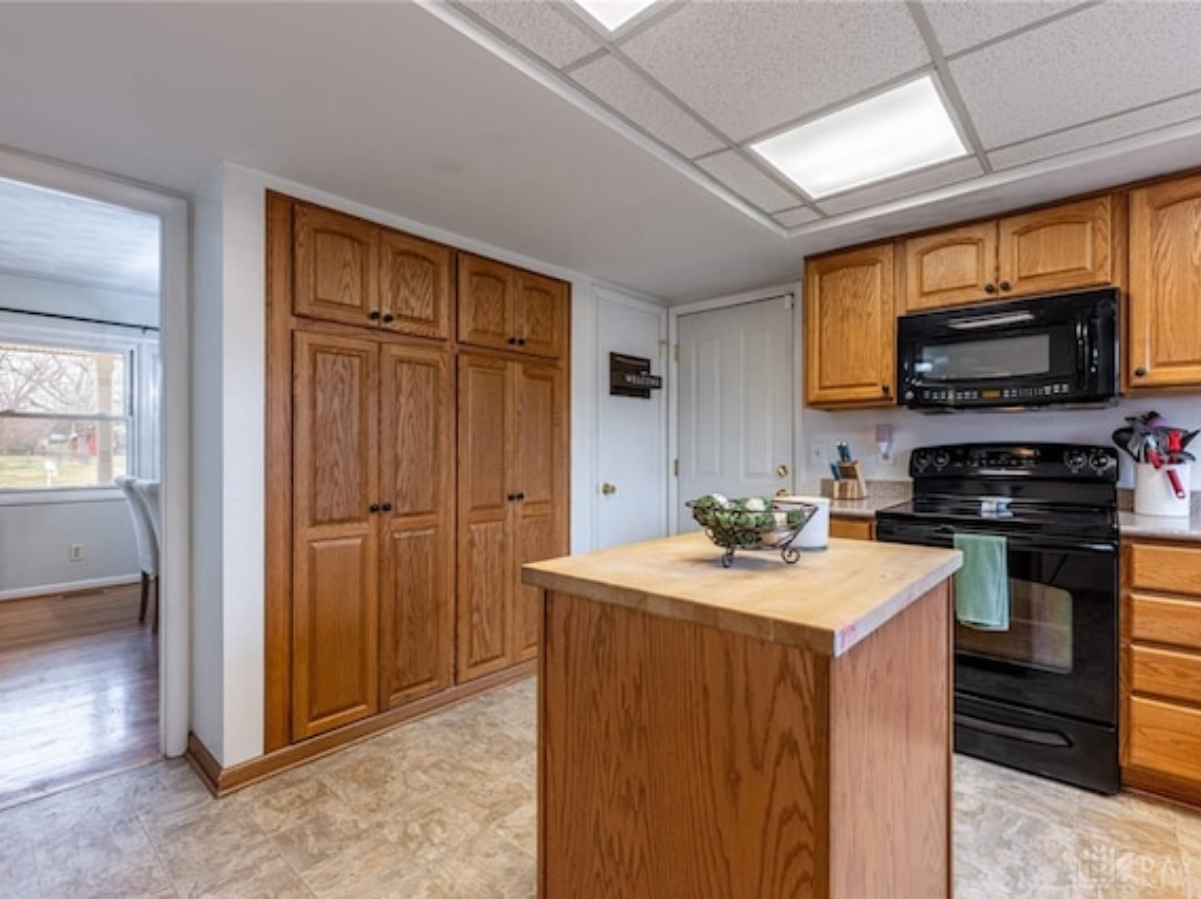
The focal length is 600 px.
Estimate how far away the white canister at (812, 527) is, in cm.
141.0
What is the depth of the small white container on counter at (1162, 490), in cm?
223.4
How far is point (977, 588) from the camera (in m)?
2.199
